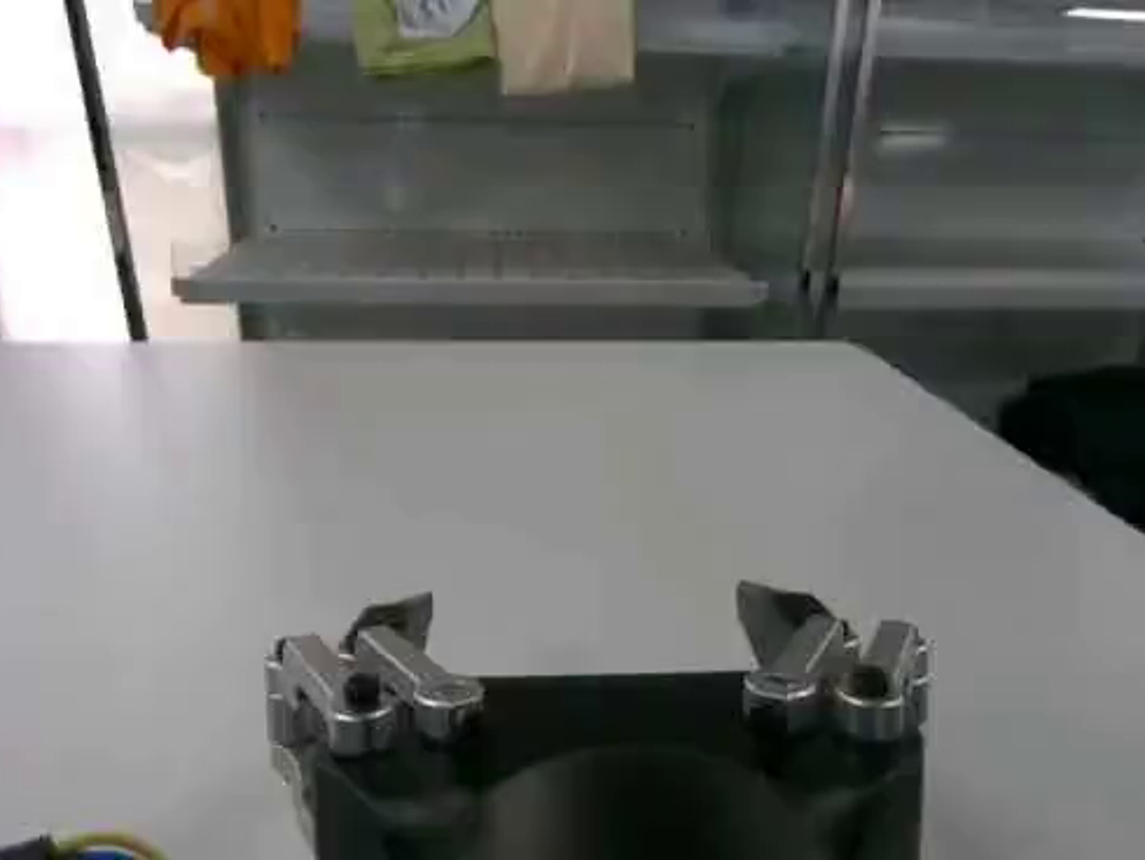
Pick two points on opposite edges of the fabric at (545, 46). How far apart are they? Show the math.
Physical size ≈ 18.7 cm
Edge pixels: (498, 46), (634, 46)
Apparent size = 634 - 498 = 136 px
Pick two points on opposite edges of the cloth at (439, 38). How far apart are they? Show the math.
Physical size ≈ 18.5 cm
Edge pixels: (356, 38), (494, 38)
Apparent size = 494 - 356 = 138 px
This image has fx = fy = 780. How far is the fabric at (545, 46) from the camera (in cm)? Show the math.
Depth = focal length × physical size / apparent size = 780 × 18.7 / 136 = 107.2 cm
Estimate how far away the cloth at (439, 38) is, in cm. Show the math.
Depth = focal length × physical size / apparent size = 780 × 18.5 / 138 = 104.6 cm
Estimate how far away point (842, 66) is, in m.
0.999
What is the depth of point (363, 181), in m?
1.468
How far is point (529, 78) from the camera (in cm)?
106.3
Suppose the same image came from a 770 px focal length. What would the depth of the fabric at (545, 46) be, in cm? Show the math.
Depth = focal length × physical size / apparent size = 770 × 18.7 / 136 = 105.9 cm
